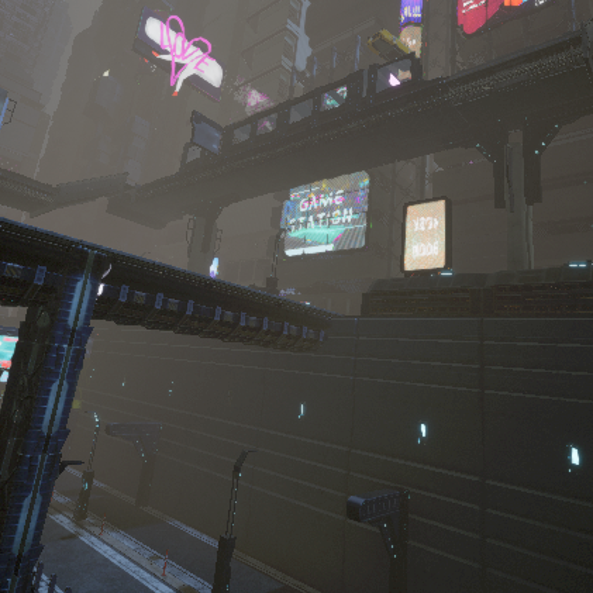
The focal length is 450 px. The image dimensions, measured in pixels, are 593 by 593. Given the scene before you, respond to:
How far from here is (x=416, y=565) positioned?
18683mm

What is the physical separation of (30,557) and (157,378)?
2010 cm

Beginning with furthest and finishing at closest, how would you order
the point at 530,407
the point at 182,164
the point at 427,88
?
the point at 182,164, the point at 427,88, the point at 530,407

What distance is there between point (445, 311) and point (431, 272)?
2.91 metres

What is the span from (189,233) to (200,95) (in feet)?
77.3

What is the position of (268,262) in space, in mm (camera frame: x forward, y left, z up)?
(50091, 3142, 4008)

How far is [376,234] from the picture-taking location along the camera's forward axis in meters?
36.3

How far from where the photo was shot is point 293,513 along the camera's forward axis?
22901 millimetres

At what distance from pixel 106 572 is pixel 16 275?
1474 cm

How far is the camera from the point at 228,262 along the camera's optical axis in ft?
178

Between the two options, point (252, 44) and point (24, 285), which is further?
point (252, 44)

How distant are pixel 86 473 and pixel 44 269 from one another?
17807 mm

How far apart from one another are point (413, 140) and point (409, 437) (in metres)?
16.7

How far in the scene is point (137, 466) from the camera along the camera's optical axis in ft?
106

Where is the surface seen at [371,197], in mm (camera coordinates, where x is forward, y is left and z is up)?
(36386, -6147, 8267)

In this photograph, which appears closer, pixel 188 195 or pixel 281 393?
pixel 281 393

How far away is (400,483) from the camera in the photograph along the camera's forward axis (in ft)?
65.2

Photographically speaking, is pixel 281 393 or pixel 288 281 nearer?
pixel 281 393

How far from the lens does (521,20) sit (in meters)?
28.9

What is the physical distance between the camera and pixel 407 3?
140ft

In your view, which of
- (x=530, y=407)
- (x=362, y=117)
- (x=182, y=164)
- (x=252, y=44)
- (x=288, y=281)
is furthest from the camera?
(x=252, y=44)

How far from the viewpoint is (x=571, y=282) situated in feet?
55.9

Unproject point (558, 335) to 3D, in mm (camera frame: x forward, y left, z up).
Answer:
(16594, -9526, -1341)
